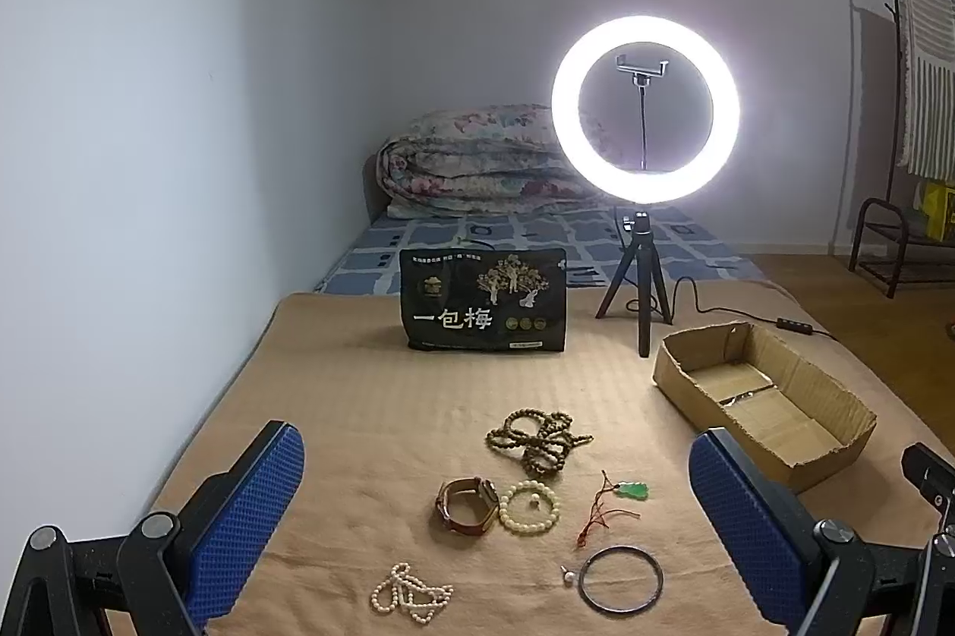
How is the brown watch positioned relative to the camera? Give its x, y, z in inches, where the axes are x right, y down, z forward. [-0.9, 7.4, 17.0]
